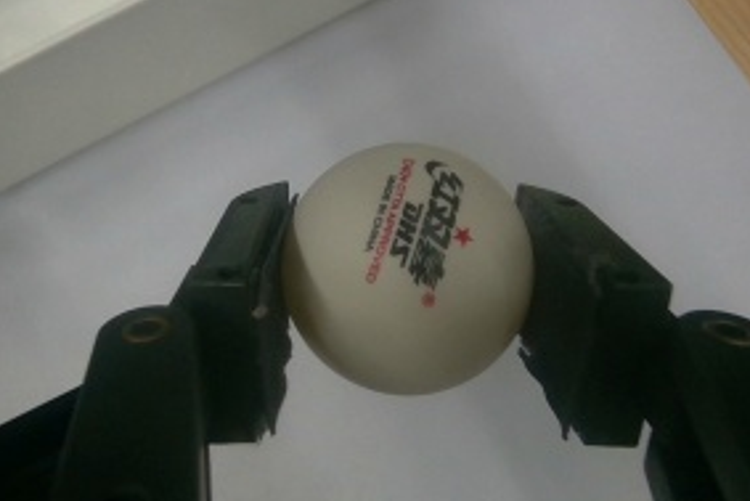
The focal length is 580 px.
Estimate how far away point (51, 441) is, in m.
0.07
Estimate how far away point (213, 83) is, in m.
0.28
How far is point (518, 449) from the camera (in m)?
0.26
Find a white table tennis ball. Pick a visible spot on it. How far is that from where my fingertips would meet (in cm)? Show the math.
Where the fingertips would meet: pixel (389, 234), depth ≈ 11.2 cm
White table tennis ball: pixel (409, 245), depth ≈ 8.4 cm
Forward = object depth - fingertip depth = 8.4 - 11.2 = -2.8 cm
Right of the fingertips ≈ 0.1 cm
Down from the fingertips ≈ 0.0 cm
Total distance = sqrt(forward^2 + right^2 + down^2) = sqrt((-2.8)^2 + 0.1^2 + 0.0^2) = 2.8 cm
